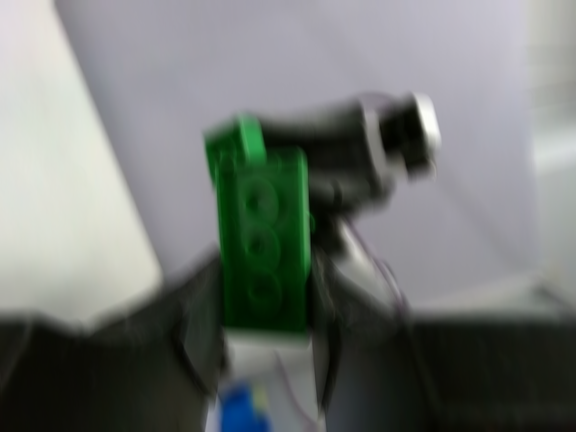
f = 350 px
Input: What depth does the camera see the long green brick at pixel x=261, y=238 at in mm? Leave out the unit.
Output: 125
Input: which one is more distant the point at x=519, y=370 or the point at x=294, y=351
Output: point at x=294, y=351
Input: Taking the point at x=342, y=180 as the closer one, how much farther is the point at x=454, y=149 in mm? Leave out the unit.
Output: 576
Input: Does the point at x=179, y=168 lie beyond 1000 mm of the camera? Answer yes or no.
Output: No
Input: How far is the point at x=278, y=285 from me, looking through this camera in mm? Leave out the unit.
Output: 119
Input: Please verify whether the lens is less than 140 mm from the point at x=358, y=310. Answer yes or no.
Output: Yes
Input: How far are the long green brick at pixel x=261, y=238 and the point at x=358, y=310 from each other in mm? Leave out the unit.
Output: 51
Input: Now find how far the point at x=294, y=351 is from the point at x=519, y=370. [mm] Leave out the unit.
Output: 961
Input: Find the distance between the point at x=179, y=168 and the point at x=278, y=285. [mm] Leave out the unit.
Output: 736
